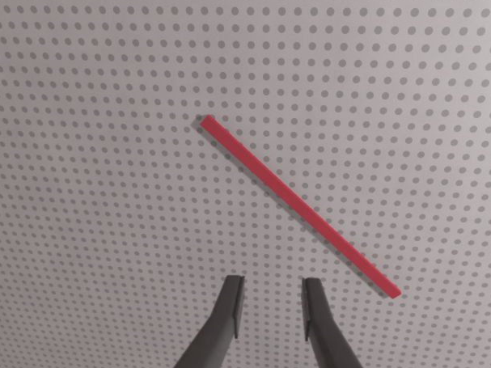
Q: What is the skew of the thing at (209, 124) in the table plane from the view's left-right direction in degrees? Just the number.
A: 41
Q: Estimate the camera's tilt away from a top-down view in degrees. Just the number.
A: 29
